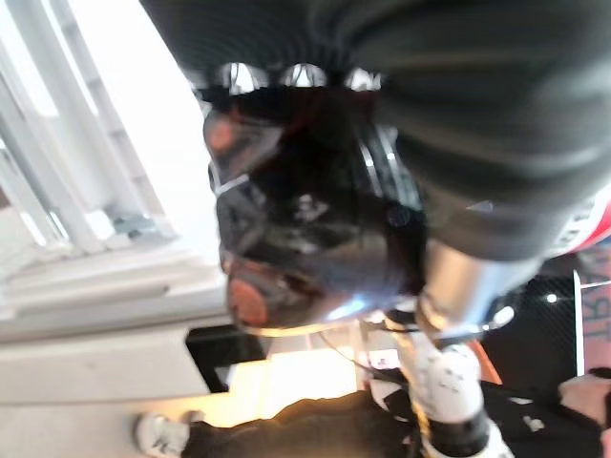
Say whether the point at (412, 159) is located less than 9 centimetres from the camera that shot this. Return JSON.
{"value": true}
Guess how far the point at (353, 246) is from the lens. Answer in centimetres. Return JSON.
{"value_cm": 8.9}
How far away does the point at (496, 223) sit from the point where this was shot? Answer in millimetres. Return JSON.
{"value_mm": 62}
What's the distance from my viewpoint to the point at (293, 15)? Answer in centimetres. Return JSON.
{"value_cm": 6.0}
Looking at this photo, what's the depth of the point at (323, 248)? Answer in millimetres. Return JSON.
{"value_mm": 89}
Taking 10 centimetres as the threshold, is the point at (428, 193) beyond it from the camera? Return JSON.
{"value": false}
